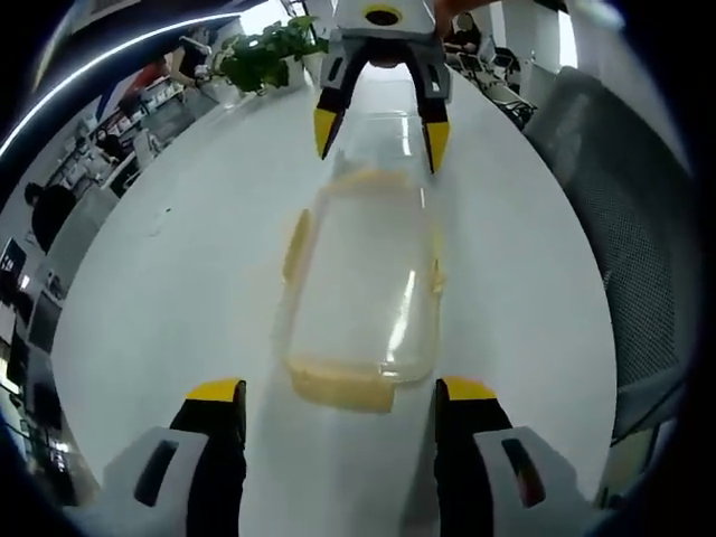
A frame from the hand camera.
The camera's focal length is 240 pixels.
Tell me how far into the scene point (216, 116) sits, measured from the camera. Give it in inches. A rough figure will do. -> 27
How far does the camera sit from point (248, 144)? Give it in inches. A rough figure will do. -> 15
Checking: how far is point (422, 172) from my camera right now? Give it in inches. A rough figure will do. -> 9
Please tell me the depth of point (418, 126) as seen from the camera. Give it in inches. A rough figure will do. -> 12
